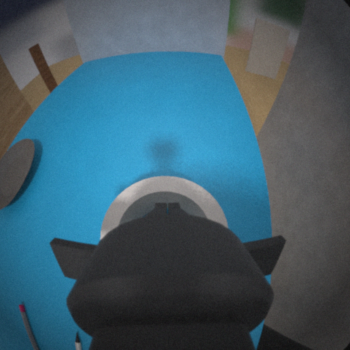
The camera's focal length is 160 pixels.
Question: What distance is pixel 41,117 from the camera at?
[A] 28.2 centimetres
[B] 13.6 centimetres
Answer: [A] 28.2 centimetres

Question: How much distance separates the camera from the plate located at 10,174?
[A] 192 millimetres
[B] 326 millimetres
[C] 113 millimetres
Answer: [A] 192 millimetres

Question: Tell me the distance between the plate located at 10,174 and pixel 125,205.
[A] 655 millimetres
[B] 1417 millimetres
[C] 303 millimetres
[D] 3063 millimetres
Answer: [C] 303 millimetres

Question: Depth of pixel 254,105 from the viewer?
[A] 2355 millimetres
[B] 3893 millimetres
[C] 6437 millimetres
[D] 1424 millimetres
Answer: [D] 1424 millimetres

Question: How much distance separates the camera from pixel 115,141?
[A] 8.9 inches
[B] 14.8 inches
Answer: [A] 8.9 inches

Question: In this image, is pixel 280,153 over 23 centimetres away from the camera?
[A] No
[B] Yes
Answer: [B] Yes

